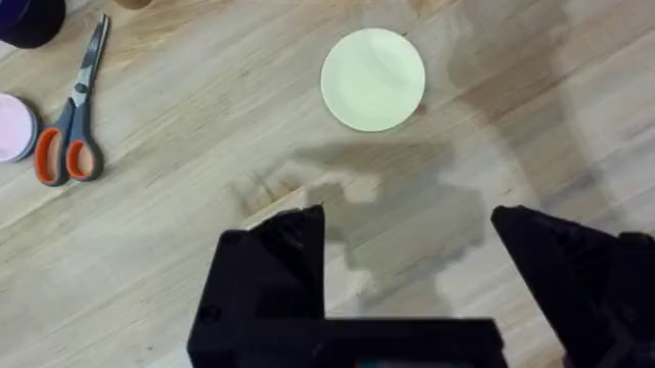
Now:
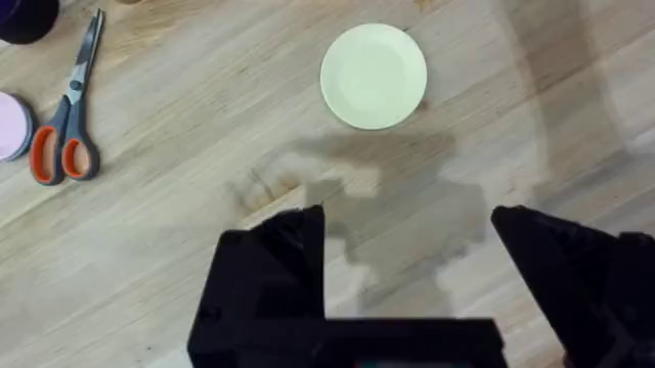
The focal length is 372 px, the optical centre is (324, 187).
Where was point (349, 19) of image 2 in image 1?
[349, 25]
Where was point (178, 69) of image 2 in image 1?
[182, 72]
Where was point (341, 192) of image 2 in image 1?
[341, 193]
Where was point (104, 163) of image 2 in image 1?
[108, 164]
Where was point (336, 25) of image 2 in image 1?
[336, 30]
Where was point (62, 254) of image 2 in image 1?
[65, 254]
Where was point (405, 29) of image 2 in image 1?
[404, 33]
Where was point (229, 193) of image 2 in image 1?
[231, 194]
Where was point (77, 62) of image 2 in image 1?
[82, 66]
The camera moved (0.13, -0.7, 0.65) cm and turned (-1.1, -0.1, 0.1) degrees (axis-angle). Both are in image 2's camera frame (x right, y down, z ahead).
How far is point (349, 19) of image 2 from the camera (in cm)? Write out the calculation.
Match in image 1: (349, 25)
Lens distortion: small
Corrected for the turn = (349, 25) rotated by (1.1, 0.1, -0.1) degrees = (350, 16)
Parallax in y = 16 - 19 = -3 px, too small to triangulate
Depth: about 41.4 cm
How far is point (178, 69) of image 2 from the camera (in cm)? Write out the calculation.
Match in image 1: (182, 72)
Lens distortion: small
Corrected for the turn = (182, 72) rotated by (1.1, 0.1, -0.1) degrees = (182, 64)
Parallax in y = 64 - 69 = -5 px, too small to triangulate
Depth: about 42.8 cm
